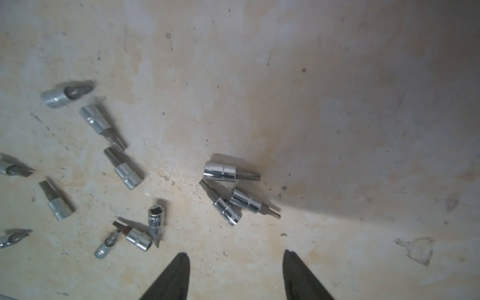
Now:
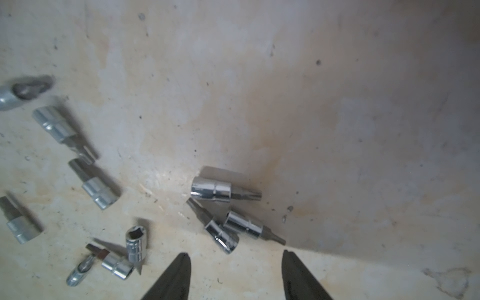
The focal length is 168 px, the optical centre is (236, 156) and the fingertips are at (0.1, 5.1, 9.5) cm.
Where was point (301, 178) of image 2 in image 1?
[293, 162]
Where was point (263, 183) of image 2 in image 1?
[262, 167]
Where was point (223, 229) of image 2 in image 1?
[228, 205]
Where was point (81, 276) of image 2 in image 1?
[107, 249]
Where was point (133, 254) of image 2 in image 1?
[154, 228]
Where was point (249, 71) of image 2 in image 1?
[250, 77]
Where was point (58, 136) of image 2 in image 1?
[98, 128]
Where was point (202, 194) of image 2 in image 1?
[213, 174]
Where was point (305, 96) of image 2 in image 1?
[294, 96]
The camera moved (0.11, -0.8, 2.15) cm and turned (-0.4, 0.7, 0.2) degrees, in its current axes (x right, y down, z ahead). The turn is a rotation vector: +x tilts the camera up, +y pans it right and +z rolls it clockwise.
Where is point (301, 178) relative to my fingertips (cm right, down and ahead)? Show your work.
In image 1: (293, 162)
Lens distortion: small
Without the rotation = (293, 162) rotated by (0.4, -0.7, -0.2) degrees = (291, 161)
Parallax in y = 161 - 178 = -17 px
Pixels from centre = 161 - 156 = 5 px
Depth = (focal length × move down - pixels from centre × move ahead) / parallax = (168 × (-0.8) - 5 × 2.15) / (-17) = (-134.4 - 10.75) / (-17) = -145.15 / (-17) = 8.5 cm
Right of the camera = (x - centre x) × depth / focal length = (301 - 236) × 8.5 / 168 = 3.3 cm
Down from the camera = (y - centre y) × depth / focal length = (178 - 156) × 8.5 / 168 = 1.1 cm
Offset = (right, down, depth) - fingertips = (3.3, 1.1, 8.5) - (0.1, 5.1, 9.5) = (3.2, -4.0, -1.0) cm
Would closing now pinch that exact spot? no
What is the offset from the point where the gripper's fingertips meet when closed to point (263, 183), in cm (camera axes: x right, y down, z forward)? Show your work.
In image 1: (262, 167)
Lens distortion: small
Without the rotation = (262, 167) rotated by (0.4, -0.7, -0.2) degrees = (260, 166)
Parallax in y = 166 - 183 = -17 px
Pixels from centre = 166 - 156 = 10 px
Depth = (focal length × move down - pixels from centre × move ahead) / parallax = (168 × (-0.8) - 10 × 2.15) / (-17) = (-134.4 - 21.5) / (-17) = -155.9 / (-17) = 9.2 cm
Right of the camera ≈ 1.5 cm
Down from the camera ≈ 1.3 cm
Offset = (right, down, depth) - fingertips = (1.5, 1.3, 9.2) - (0.1, 5.1, 9.5) = (1.4, -3.8, -0.3) cm
Would closing now pinch that exact spot? no
